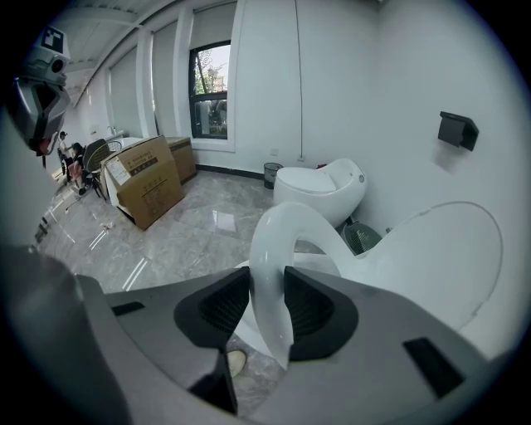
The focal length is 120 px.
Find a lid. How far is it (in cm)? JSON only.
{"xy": [309, 180], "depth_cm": 86.1}
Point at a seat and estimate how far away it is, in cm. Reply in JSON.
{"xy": [333, 189], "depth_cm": 78.2}
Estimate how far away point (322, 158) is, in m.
1.41
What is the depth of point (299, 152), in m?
1.43
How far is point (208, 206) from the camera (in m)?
1.21
